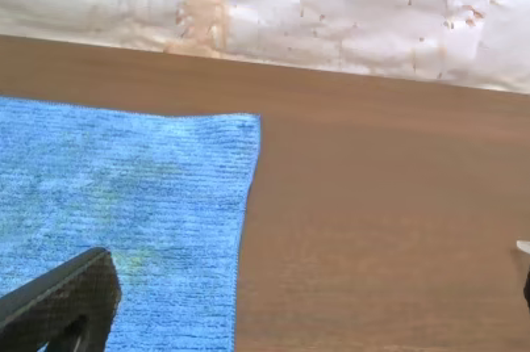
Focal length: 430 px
Q: Camera view: the cloth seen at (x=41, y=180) left or right of the gripper?
A: left
Q: Along the approach vector, what's the offset from the TCP to the cloth? I need it in cm.
A: ~20.4 centimeters
